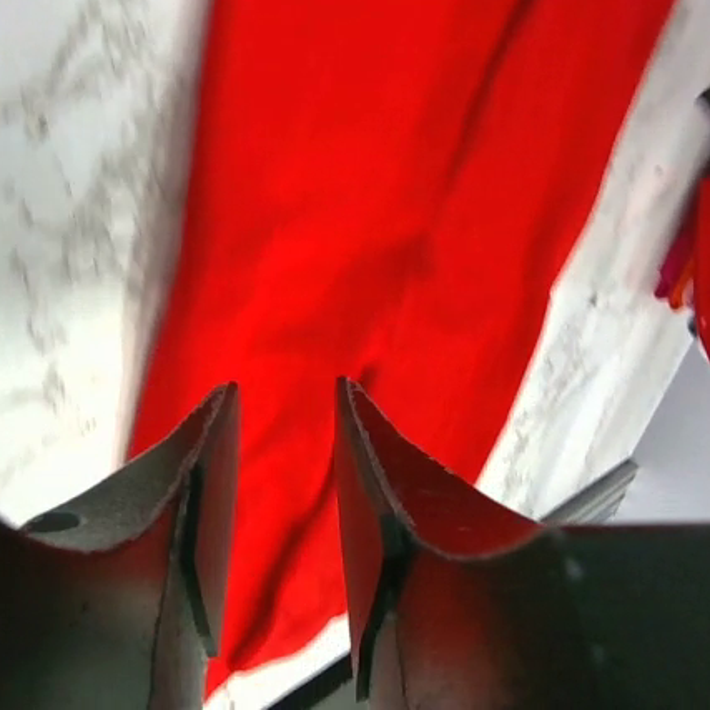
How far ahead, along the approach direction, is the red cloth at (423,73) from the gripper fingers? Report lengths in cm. approx. 10.4 cm
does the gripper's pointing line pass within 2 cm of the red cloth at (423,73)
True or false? false
